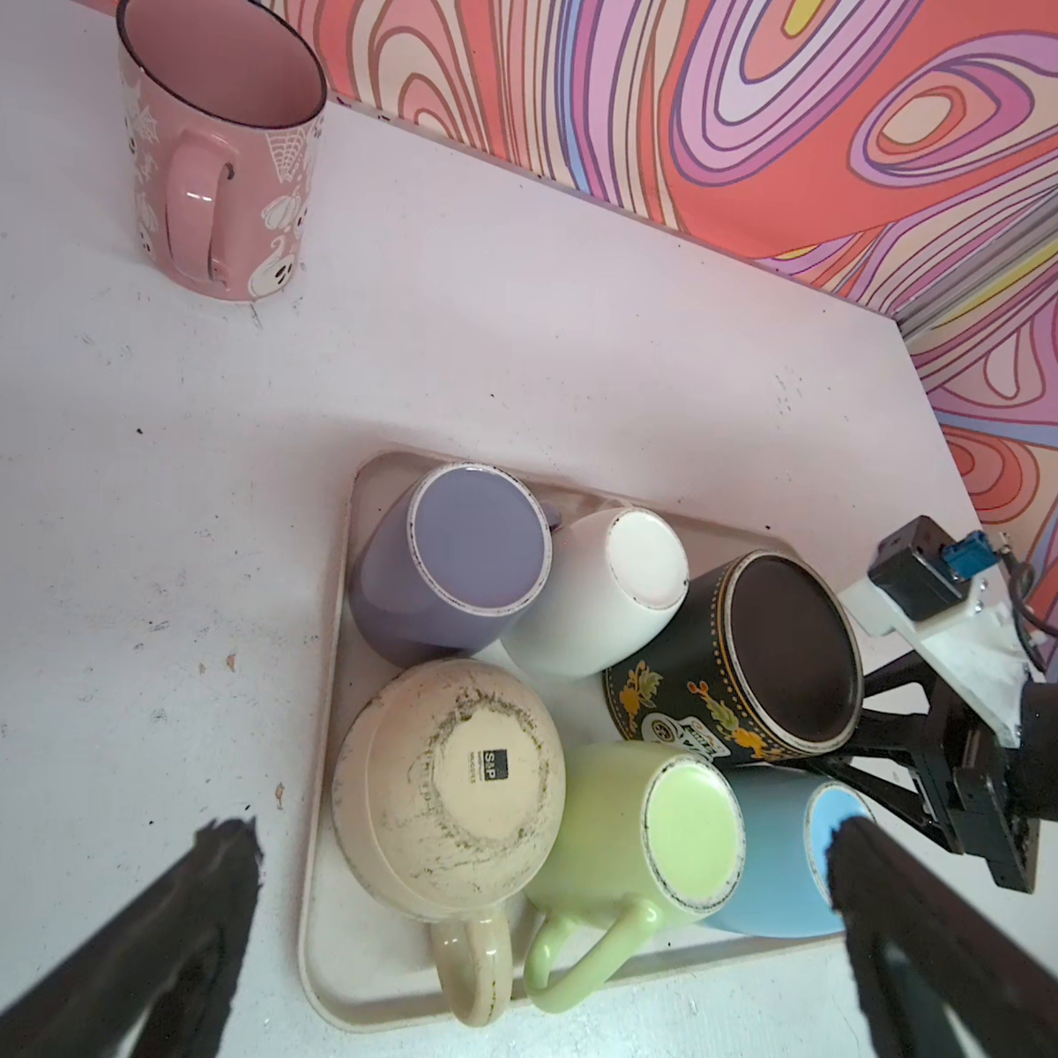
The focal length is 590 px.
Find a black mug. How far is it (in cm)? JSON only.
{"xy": [741, 685], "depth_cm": 28.6}
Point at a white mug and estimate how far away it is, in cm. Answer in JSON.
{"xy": [606, 604], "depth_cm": 29.3}
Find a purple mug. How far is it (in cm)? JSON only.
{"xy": [453, 567], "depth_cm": 26.5}
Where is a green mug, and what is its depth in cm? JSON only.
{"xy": [641, 868], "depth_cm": 23.9}
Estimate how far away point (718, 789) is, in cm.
26.8
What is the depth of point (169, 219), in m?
0.257
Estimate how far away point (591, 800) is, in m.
0.266
